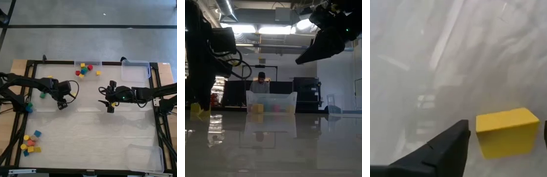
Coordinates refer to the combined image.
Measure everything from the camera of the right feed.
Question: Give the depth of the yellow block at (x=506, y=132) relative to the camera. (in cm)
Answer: 9.8cm

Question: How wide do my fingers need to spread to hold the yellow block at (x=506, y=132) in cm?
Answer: 3.1cm

